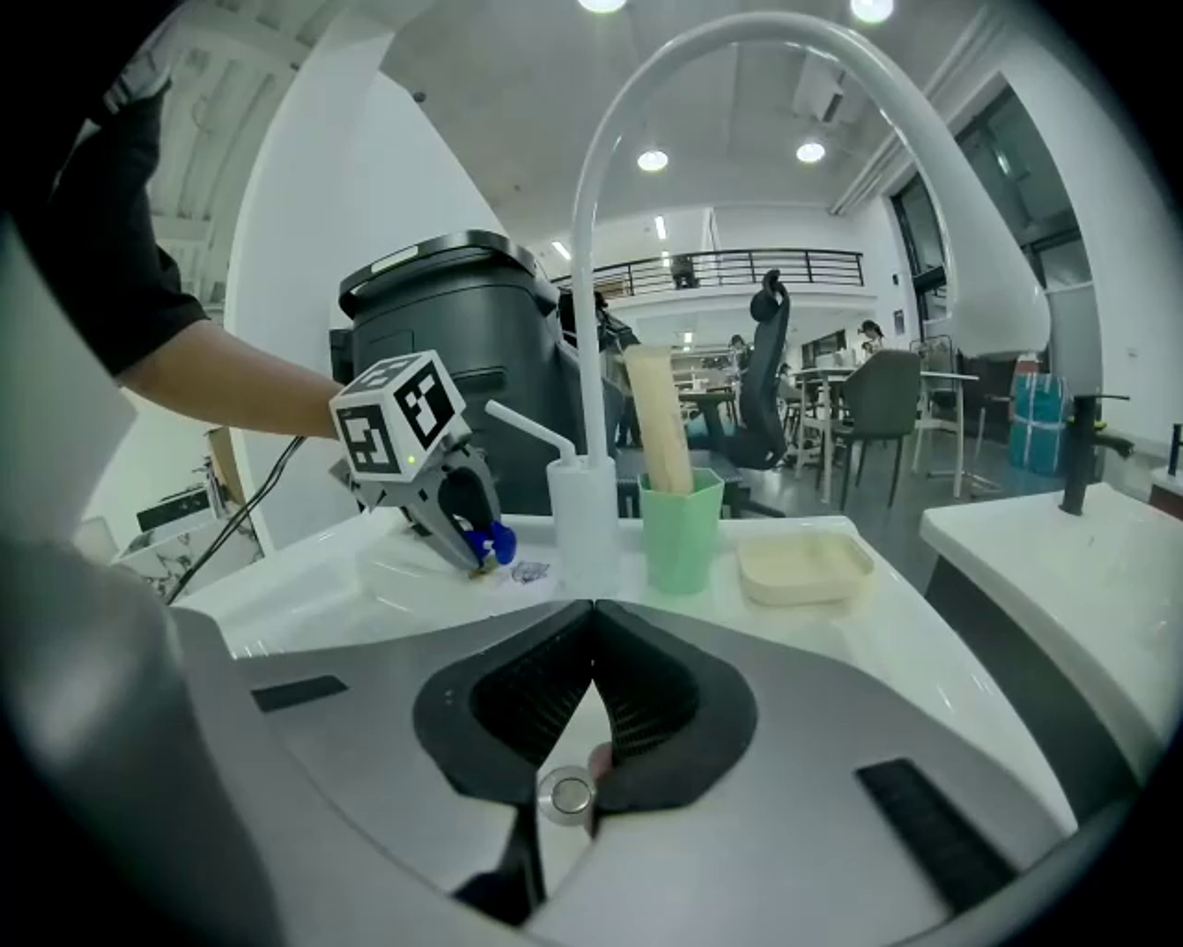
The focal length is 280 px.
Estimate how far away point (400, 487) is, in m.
0.202
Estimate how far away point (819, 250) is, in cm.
387.6
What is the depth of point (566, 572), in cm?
23.1
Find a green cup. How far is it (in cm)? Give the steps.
Pixel: (679, 528)
Edges: (644, 534), (717, 529)
Size in pixels = sqrt((717 - 644)**2 + (534 - 529)**2) = 73 px
Actual size ~ 5.4 cm
Distance from the camera = focal length * actual size / size in pixels = 280 * 5.4 / 73 = 20.7 cm
